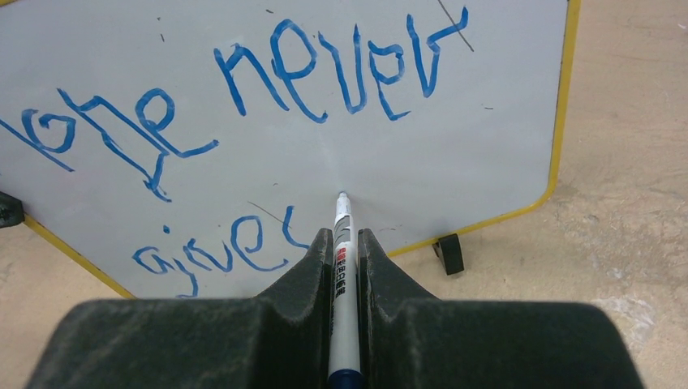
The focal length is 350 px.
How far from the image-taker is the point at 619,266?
0.23m

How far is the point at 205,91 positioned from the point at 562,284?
0.802 ft

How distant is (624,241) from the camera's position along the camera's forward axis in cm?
23.8

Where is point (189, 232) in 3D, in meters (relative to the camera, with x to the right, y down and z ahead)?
(-0.096, 0.020, 0.209)

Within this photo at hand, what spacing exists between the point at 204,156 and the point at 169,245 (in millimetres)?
71

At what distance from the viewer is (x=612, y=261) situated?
0.768 ft

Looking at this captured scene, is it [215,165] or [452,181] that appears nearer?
[215,165]

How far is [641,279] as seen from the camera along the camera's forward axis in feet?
0.74

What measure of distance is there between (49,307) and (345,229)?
1.095 feet

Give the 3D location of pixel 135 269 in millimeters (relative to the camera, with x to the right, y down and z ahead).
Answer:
(-135, 44, 220)

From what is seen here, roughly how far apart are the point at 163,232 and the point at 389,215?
135 millimetres

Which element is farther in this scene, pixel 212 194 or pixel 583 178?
pixel 583 178

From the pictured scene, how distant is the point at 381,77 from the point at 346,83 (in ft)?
0.06

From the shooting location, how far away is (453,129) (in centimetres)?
18.6

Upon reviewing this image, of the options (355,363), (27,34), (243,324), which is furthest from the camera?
(27,34)

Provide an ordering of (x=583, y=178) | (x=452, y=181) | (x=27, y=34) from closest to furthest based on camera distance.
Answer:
(x=27, y=34)
(x=452, y=181)
(x=583, y=178)

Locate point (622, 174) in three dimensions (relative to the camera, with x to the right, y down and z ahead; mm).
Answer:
(204, -19, 262)

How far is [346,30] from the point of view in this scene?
147mm

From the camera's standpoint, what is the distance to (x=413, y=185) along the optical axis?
0.686 ft

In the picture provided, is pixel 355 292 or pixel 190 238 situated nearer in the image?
pixel 355 292

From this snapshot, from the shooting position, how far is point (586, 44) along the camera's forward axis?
333 mm

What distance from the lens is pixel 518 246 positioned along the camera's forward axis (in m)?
0.25

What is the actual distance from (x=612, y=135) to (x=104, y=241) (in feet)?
1.21
